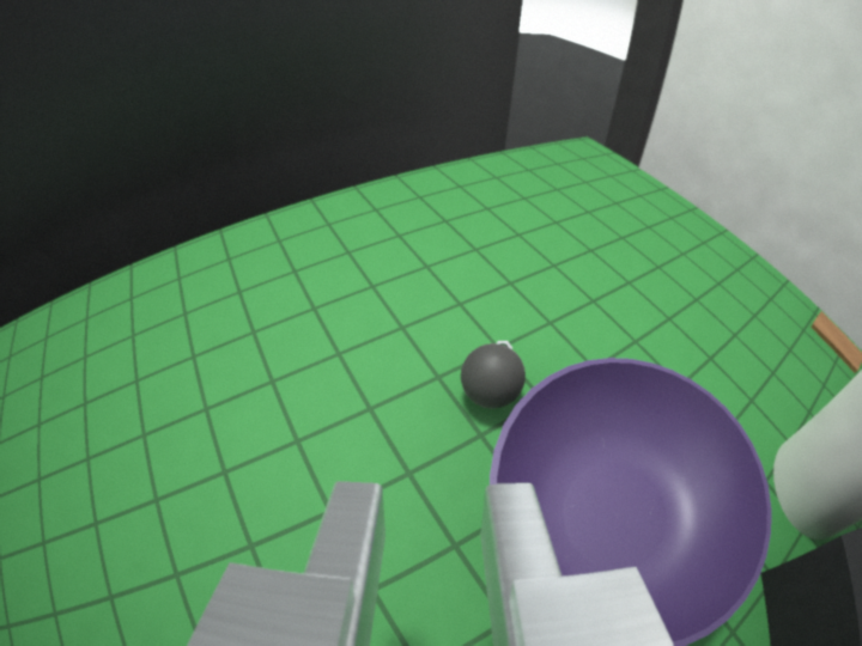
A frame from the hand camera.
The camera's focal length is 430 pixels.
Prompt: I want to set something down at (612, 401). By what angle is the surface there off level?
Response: 50°

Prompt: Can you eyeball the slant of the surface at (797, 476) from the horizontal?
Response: 90°

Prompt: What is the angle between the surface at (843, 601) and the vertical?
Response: 0°

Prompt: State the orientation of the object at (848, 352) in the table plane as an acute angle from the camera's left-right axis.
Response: 60°

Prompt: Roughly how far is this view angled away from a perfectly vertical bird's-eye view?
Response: 42°

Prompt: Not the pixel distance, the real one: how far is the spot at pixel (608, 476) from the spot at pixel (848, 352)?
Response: 29.6cm

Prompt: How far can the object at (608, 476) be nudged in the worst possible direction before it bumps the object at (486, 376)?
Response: 1.6cm

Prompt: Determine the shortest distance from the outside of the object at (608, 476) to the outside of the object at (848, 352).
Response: 21.8cm

